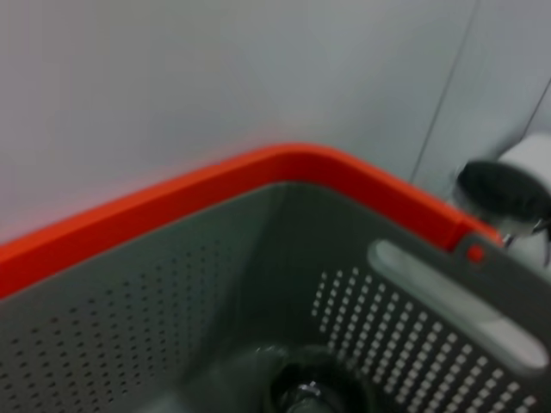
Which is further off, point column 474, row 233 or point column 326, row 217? Point column 326, row 217.
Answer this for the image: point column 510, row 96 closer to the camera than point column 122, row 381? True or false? False.
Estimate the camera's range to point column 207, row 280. 341 mm.
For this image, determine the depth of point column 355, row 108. 372 mm.
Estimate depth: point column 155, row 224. 282 mm.
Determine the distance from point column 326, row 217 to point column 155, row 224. 114 mm.
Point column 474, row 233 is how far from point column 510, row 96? 404 mm.
